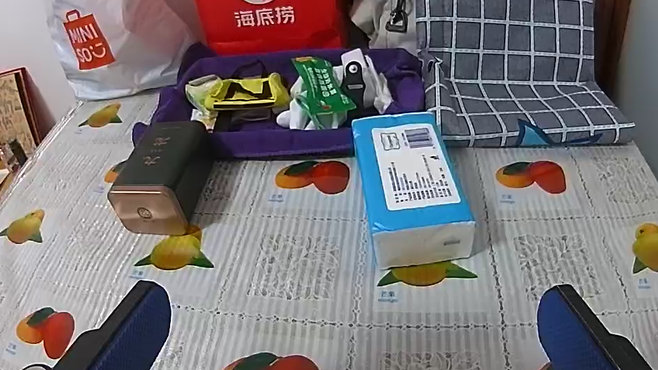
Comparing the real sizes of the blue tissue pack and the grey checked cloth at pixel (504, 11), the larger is the grey checked cloth.
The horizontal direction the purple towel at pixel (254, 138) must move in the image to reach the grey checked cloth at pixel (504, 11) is right.
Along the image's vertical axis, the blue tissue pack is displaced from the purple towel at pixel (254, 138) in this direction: down.
